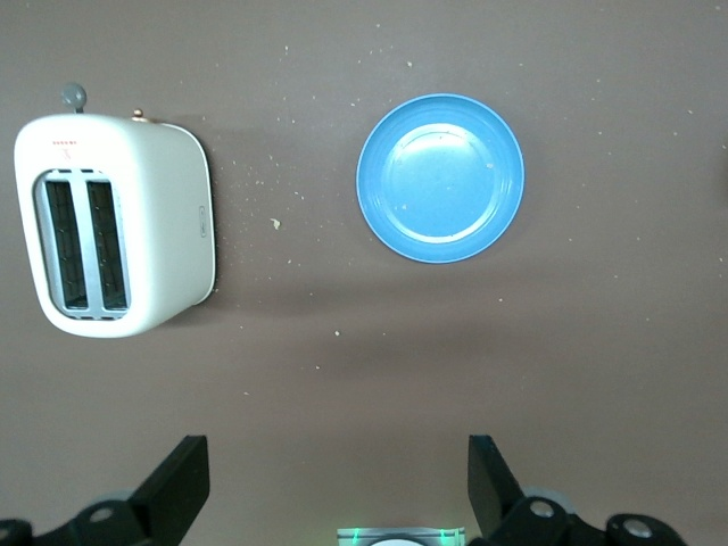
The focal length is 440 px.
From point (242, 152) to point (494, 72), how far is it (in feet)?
1.052

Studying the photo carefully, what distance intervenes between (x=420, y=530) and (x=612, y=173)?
0.574m

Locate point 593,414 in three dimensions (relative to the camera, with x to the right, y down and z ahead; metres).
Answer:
(0.312, 0.190, 0.607)

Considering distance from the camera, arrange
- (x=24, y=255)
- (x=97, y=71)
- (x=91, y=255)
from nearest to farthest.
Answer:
(x=91, y=255), (x=97, y=71), (x=24, y=255)

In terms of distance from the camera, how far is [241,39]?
0.525 metres

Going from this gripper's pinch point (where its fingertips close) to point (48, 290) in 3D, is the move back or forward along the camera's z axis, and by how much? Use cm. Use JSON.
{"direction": "forward", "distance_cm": 26.8}

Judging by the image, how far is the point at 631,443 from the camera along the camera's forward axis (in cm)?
61.2

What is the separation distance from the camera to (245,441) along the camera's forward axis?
653mm

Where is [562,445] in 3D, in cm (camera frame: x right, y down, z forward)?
(27.6, 23.8, 62.0)

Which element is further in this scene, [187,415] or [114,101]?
[187,415]

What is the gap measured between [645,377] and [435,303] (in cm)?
30.2

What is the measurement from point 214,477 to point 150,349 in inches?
8.71

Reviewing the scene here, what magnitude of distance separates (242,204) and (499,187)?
0.325 m

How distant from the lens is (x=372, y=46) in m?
0.518

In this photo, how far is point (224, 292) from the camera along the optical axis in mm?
600

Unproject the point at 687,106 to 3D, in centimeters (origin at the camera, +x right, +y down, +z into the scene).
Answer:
(37.4, -20.0, 51.1)

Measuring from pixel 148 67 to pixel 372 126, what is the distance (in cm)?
28.6

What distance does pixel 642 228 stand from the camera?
1.791ft

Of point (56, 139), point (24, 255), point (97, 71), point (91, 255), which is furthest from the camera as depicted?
point (24, 255)

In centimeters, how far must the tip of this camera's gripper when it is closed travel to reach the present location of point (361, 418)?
48.8

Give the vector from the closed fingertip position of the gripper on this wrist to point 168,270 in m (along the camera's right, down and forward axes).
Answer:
(-0.198, -0.070, 0.295)

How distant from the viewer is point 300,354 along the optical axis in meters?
0.615

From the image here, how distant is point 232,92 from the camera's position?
54.0 centimetres

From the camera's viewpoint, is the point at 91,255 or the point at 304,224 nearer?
the point at 91,255

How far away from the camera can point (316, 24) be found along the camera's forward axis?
51.6cm

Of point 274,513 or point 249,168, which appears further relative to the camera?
point 274,513

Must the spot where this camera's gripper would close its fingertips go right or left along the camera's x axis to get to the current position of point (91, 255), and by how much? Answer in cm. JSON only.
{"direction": "left", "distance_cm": 26.3}
